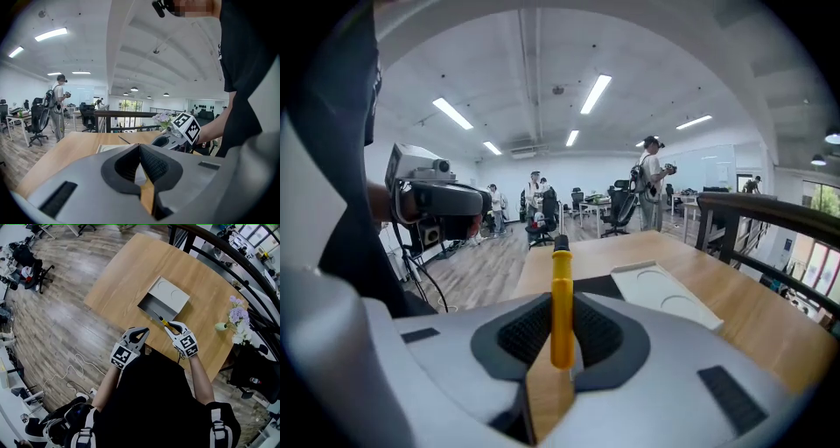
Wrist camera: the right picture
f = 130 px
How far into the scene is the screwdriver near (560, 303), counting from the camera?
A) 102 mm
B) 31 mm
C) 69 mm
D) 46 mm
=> A
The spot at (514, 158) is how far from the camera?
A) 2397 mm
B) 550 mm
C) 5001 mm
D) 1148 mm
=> C
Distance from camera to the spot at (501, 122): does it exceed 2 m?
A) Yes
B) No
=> A
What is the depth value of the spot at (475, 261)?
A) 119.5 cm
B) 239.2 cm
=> B
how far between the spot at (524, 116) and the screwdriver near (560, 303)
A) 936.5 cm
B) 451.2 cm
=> B
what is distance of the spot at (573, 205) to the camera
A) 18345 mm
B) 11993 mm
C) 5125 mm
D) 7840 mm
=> C
